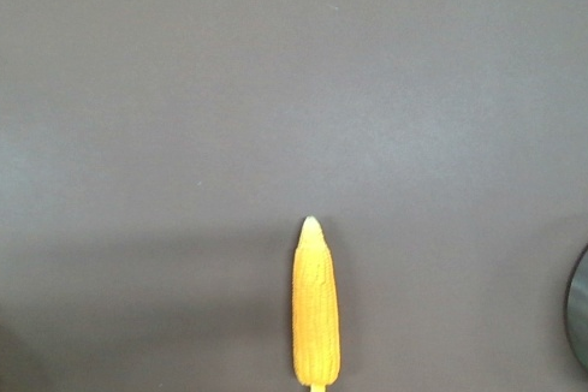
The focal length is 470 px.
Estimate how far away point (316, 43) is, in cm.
48.7
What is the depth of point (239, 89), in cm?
49.6
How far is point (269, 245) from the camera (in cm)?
51.8
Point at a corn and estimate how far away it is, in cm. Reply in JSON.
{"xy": [314, 291], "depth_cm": 48.6}
